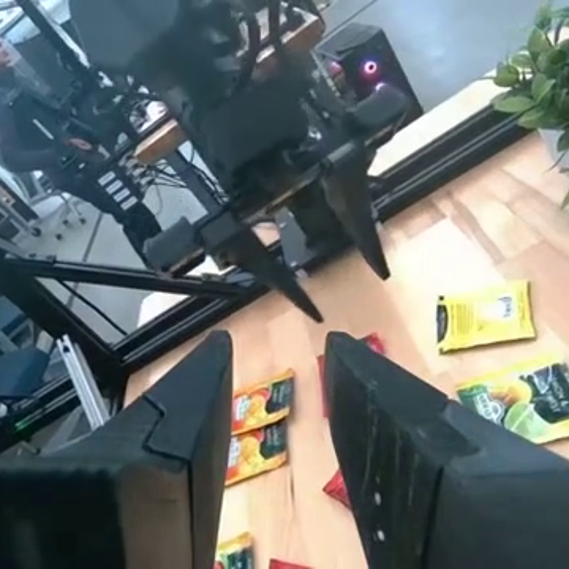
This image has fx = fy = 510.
Q1. What's the camera's distance to the yellow sachet at 486,316? Answer in a sentence.
A1. The distance from the camera to the yellow sachet at 486,316 is 426 mm.

Q2. How long does the yellow sachet at 486,316 measure from end to end? Answer in a sentence.
A2. Measured along its longest side, the yellow sachet at 486,316 is about 75 mm.

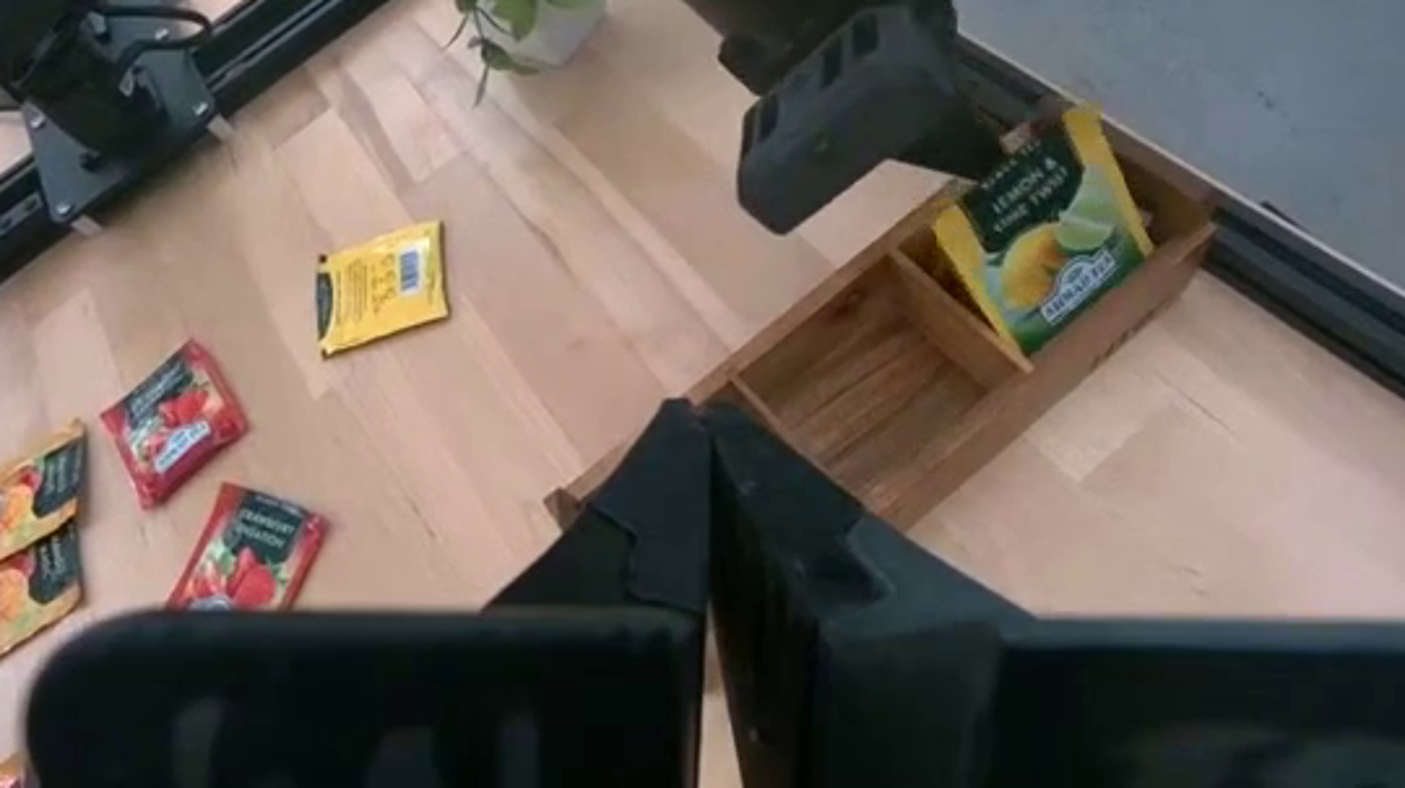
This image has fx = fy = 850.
Q3. What's the camera's distance to the wooden box? Answer in a sentence.
A3. The distance from the camera to the wooden box is 340 mm.

Q4. How long does the dark label at 1021,198 measure from end to end? Answer in a sentence.
A4. Measured along its longest side, the dark label at 1021,198 is about 46 mm.

